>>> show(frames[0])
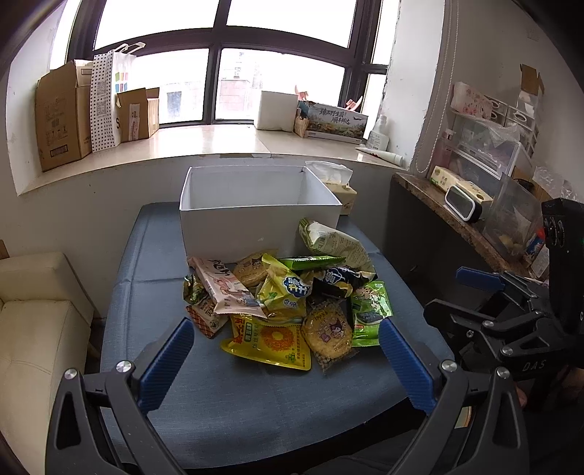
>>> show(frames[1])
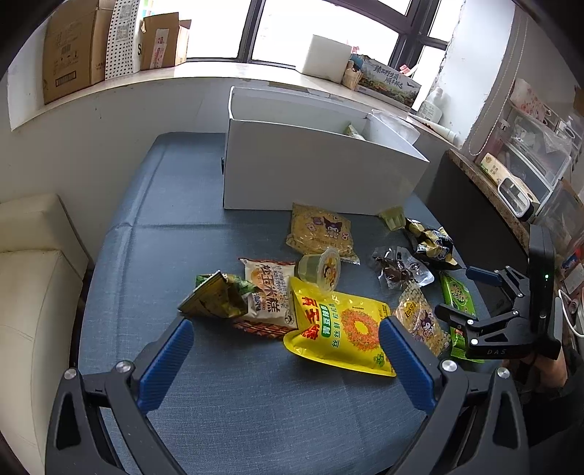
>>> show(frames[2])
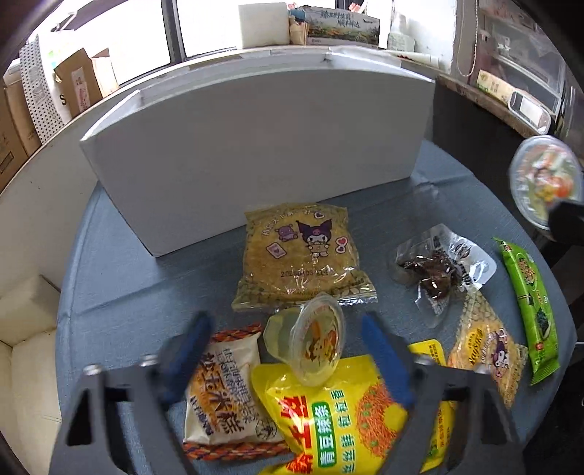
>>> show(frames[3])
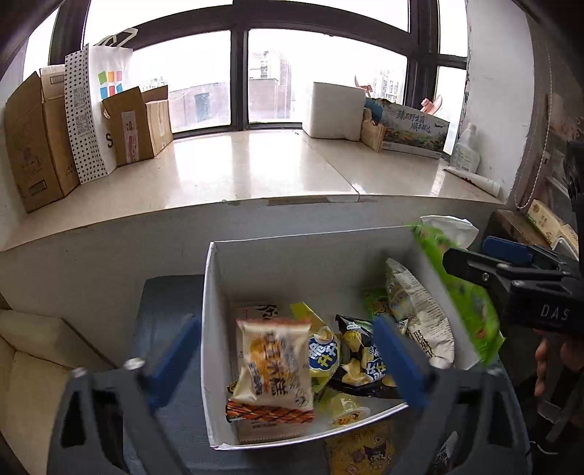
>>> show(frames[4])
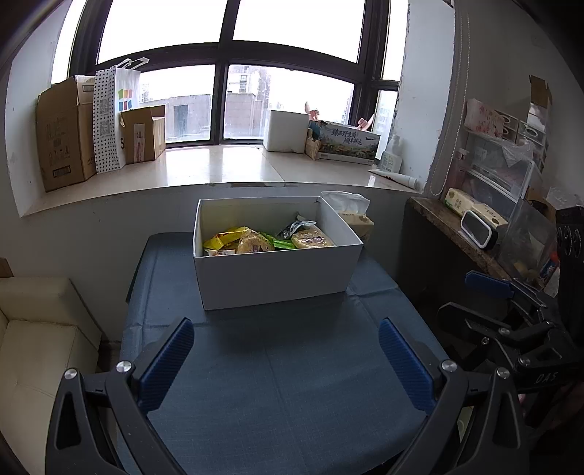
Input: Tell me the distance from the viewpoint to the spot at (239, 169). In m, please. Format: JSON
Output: {"result_m": 0.622}
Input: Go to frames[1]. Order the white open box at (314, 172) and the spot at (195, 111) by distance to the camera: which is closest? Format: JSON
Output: {"result": "white open box at (314, 172)"}
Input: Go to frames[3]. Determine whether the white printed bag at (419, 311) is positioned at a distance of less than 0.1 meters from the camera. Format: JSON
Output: {"result": false}
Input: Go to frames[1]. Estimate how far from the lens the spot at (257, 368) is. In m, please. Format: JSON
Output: {"result_m": 0.169}
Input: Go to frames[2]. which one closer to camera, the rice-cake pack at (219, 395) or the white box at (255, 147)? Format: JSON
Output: {"result": "rice-cake pack"}
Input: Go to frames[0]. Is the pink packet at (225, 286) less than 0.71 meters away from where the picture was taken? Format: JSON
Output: {"result": true}
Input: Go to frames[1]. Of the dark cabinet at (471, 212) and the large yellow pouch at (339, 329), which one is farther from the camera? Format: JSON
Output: {"result": "dark cabinet"}
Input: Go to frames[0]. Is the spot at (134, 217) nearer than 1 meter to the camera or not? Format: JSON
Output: {"result": true}
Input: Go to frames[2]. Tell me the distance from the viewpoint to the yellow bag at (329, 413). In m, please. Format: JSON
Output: {"result_m": 0.089}
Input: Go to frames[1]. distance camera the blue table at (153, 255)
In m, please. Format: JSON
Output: {"result_m": 0.209}
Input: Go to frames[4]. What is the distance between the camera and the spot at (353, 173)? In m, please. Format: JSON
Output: {"result_m": 0.759}
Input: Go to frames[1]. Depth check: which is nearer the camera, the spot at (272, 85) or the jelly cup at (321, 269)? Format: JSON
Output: {"result": "jelly cup at (321, 269)"}
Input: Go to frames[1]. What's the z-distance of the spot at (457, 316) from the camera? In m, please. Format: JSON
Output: {"result_m": 0.176}
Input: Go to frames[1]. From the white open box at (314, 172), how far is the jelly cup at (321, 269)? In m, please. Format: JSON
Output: {"result_m": 0.122}
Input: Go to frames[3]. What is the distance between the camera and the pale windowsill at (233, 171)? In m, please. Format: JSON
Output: {"result_m": 0.382}
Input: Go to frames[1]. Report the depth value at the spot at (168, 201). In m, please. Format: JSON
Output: {"result_m": 0.262}
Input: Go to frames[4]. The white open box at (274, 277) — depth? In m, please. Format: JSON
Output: {"result_m": 0.369}
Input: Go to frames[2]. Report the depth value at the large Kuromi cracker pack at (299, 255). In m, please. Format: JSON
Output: {"result_m": 0.146}
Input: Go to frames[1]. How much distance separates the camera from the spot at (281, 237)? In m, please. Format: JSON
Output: {"result_m": 0.267}
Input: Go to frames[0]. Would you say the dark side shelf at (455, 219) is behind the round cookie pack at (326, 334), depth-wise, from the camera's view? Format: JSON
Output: {"result": true}
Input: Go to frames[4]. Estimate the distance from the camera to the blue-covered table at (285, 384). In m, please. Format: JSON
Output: {"result_m": 0.285}
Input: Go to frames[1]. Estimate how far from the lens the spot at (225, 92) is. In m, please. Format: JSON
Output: {"result_m": 0.362}
